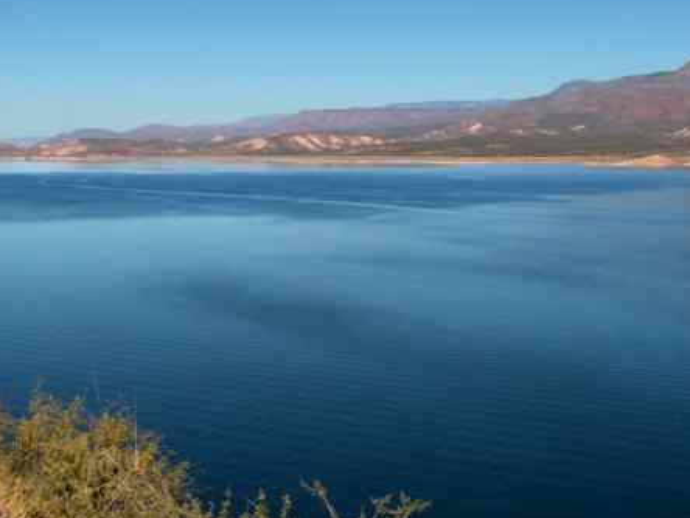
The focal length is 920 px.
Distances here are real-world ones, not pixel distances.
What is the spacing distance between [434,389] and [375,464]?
4841 millimetres

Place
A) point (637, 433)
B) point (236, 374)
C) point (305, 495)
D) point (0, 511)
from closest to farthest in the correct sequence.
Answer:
point (0, 511) → point (305, 495) → point (637, 433) → point (236, 374)

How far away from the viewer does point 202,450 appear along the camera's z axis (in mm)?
16829

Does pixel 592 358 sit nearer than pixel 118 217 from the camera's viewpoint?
Yes

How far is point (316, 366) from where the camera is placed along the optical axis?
2284 centimetres

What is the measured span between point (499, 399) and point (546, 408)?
3.60 ft

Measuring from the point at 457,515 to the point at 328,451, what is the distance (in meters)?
3.44

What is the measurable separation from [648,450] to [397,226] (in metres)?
43.8

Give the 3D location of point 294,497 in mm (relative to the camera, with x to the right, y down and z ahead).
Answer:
(-794, 3758, 14530)

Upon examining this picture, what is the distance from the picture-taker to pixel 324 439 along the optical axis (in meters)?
17.5

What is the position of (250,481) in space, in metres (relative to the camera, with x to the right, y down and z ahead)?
(-1.56, 3.70, 15.31)

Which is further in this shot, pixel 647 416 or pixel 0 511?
pixel 647 416

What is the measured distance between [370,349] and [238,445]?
8096 millimetres

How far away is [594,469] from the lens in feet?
52.6

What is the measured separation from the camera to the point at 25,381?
70.3 feet

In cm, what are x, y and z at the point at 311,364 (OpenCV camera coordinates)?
(-83, 264, 2298)

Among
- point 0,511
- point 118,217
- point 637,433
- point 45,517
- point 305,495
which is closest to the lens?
point 0,511

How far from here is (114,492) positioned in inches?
411

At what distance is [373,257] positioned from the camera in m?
43.9

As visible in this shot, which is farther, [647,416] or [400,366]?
[400,366]

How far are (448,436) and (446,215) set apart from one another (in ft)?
170

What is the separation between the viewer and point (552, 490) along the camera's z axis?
15.1 meters

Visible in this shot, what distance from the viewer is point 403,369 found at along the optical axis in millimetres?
22597
